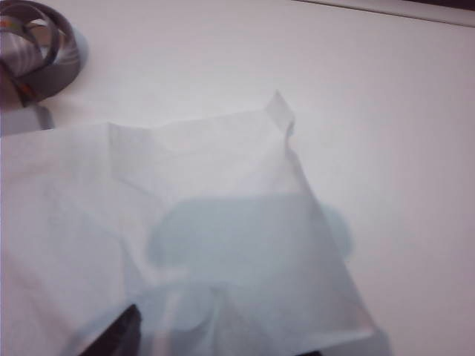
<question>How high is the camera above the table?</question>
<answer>15.3 centimeters</answer>
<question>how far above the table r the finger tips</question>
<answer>5.0 centimeters</answer>
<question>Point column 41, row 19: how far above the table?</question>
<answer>1.7 centimeters</answer>
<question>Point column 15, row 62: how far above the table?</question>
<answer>1.7 centimeters</answer>
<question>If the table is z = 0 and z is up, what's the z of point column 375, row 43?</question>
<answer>0.0 centimeters</answer>
